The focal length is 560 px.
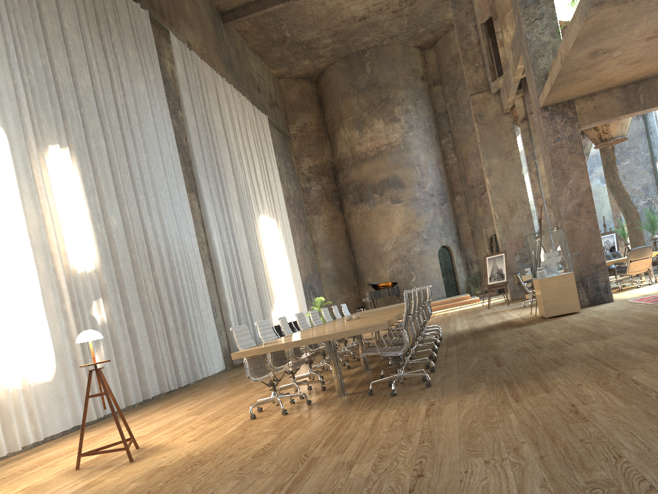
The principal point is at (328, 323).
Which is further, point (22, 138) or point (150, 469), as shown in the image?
point (22, 138)

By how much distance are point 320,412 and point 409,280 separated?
64.1 ft

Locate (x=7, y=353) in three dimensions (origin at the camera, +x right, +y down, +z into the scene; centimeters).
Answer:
(-412, 38, 724)

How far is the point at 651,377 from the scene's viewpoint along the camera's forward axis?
4207 mm

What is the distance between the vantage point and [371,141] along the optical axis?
80.8ft

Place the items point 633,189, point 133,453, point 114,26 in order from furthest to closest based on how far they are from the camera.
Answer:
1. point 633,189
2. point 114,26
3. point 133,453

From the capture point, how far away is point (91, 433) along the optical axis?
7.78 meters

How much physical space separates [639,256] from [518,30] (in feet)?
17.8

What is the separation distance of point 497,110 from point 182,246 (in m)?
10.8

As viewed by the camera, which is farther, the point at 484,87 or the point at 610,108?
the point at 484,87

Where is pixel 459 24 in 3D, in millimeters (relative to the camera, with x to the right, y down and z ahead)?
(4027, -9234, 17476)

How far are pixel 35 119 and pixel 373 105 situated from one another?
18235 millimetres

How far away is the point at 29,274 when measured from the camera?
7.88 metres

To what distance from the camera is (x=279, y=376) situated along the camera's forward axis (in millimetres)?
9987

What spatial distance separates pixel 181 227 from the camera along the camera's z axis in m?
12.8

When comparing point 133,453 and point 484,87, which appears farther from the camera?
point 484,87

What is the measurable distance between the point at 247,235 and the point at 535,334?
417 inches

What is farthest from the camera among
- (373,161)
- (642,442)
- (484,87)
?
(373,161)

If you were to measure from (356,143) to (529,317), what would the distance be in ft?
52.9

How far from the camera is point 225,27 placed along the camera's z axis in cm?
1939

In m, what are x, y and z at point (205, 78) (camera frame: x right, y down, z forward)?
(-3.51, -6.97, 16.11)

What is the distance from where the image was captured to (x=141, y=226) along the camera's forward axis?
36.1 ft

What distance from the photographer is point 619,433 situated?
10.2 ft
